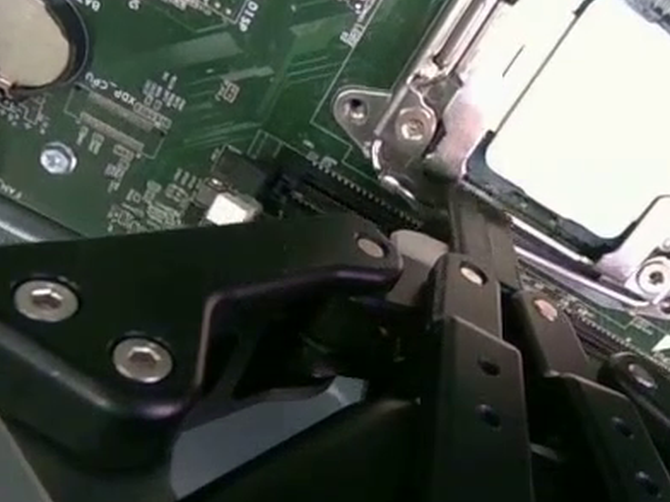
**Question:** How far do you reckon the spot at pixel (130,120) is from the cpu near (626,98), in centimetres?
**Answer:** Around 11.0 centimetres

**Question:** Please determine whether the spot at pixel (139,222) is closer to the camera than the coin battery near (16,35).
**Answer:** No

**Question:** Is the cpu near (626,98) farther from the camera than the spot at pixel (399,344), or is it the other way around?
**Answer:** The cpu near (626,98)

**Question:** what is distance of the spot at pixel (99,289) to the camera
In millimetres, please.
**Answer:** Around 80 millimetres

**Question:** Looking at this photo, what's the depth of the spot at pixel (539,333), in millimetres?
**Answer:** Around 113 millimetres

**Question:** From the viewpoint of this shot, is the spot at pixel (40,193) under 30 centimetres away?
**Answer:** Yes

